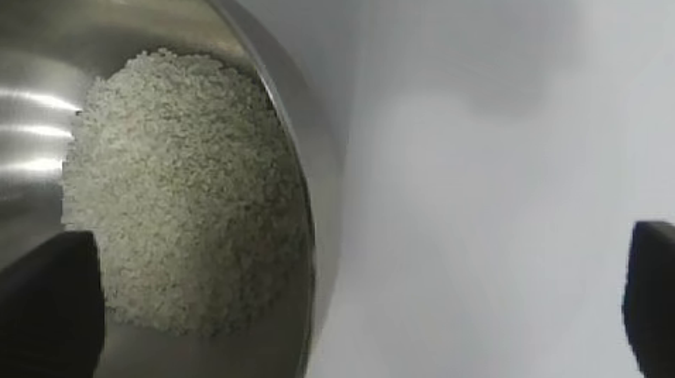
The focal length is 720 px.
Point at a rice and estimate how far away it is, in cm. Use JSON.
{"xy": [181, 172], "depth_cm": 32.1}
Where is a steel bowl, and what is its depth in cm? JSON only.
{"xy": [27, 4], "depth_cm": 28.6}
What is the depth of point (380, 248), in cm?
29.8
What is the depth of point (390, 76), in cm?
29.7
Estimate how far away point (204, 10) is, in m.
0.308
